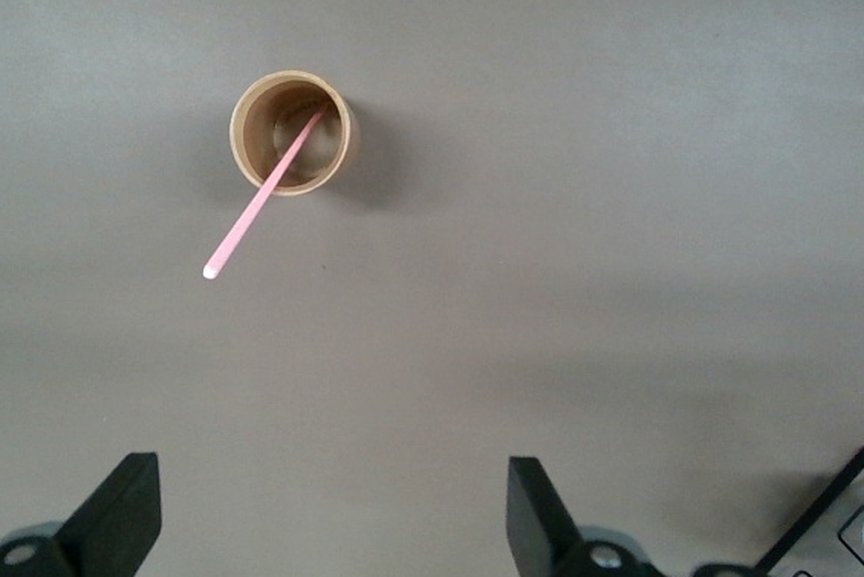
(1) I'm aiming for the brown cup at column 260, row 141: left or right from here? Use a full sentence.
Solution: In this image, the brown cup at column 260, row 141 sits on the gripper's left.
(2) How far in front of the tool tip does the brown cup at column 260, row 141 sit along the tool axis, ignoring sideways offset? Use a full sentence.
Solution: The along-axis distance from the fingertips to the brown cup at column 260, row 141 works out to 31 centimetres.
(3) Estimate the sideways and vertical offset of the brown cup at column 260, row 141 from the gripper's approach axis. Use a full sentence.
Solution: The in-plane displacement from the gripper axis to the brown cup at column 260, row 141 amounts to 8 centimetres to the left and 11 centimetres up.
